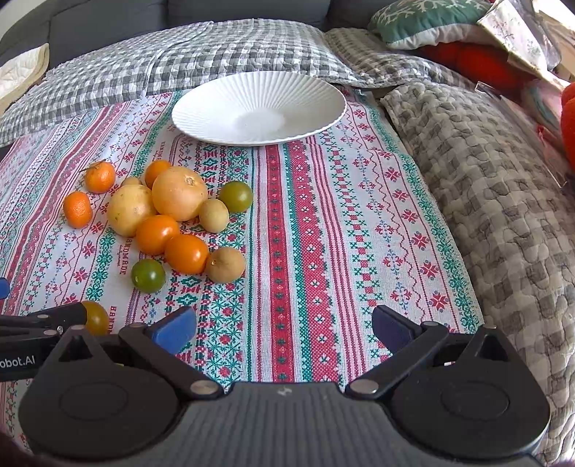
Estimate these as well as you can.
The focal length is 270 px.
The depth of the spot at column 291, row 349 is 6.6 inches.
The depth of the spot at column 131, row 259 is 8.2 inches.
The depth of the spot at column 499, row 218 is 7.7 inches.
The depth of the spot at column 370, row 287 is 7.9 inches.
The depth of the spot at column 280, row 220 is 9.2 inches.
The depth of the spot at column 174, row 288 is 7.7 inches.
